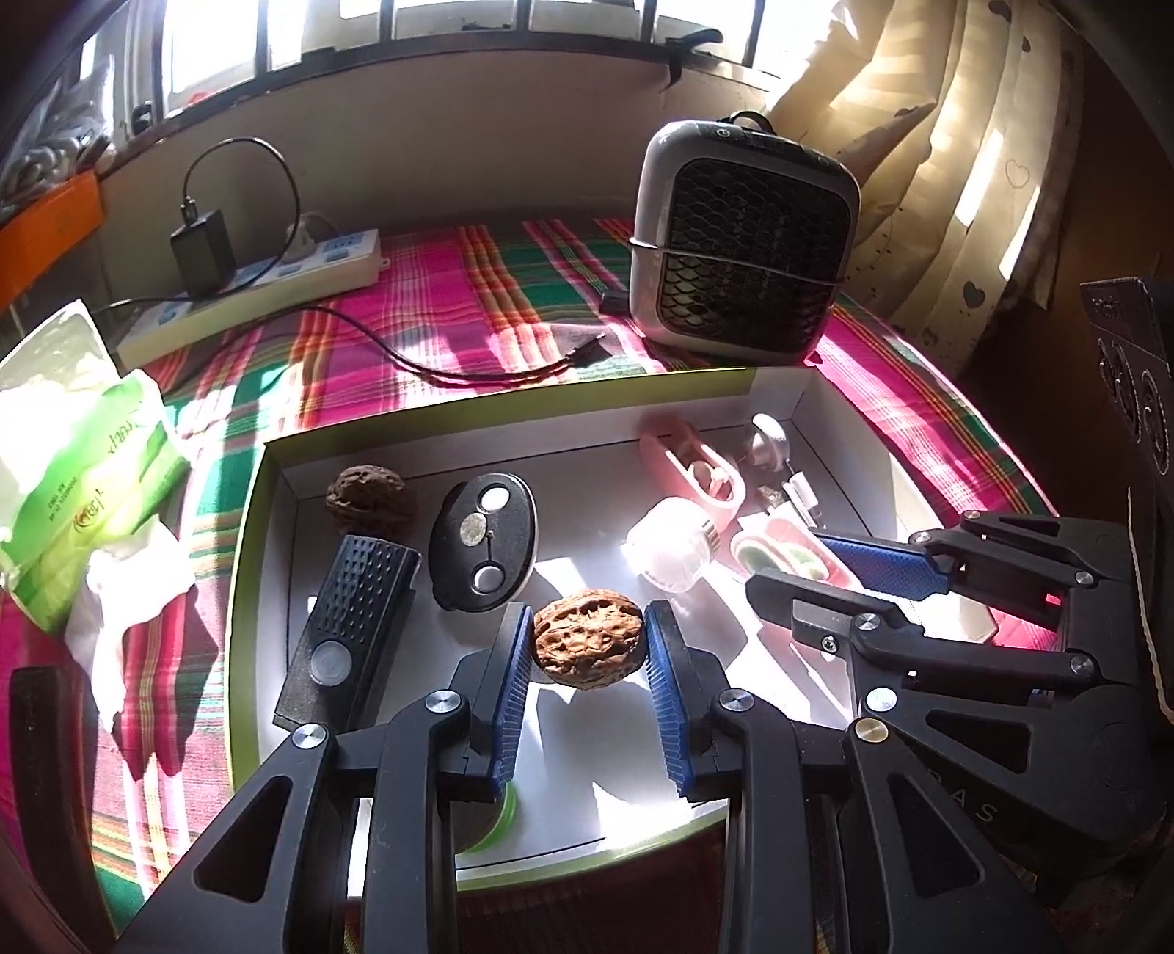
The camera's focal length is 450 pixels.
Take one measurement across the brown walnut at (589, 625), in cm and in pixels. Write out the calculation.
True span ≈ 2.7 cm
Edge pixels: (589, 588), (589, 690)
Apparent span = 690 - 588 = 102 px
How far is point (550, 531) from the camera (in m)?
0.163
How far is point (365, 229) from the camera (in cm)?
38.6
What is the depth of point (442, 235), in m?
0.359
